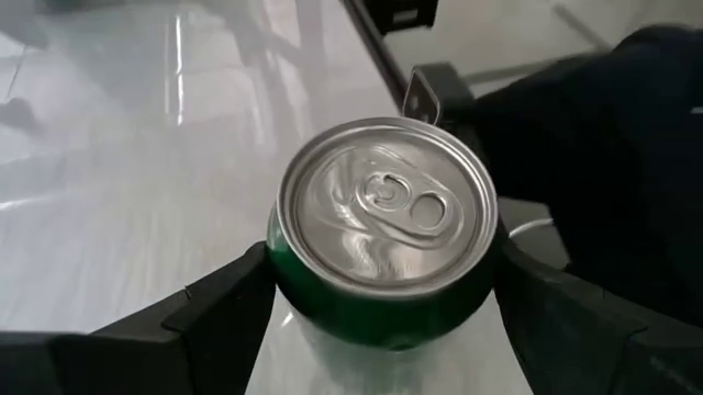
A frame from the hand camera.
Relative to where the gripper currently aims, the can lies 3 millimeters left and 20 millimeters up.
